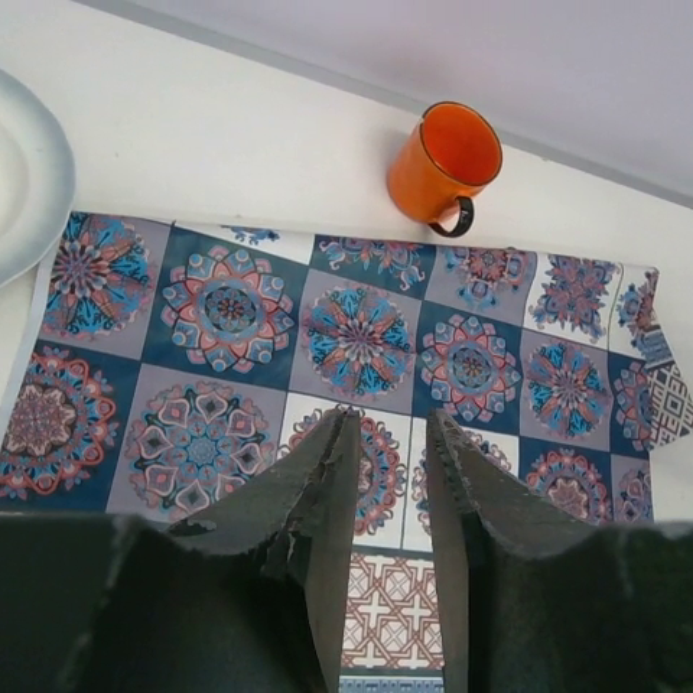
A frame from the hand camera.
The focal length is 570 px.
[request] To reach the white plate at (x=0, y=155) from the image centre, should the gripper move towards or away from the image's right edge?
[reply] away from
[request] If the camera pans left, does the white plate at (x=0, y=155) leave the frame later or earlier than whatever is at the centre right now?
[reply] later
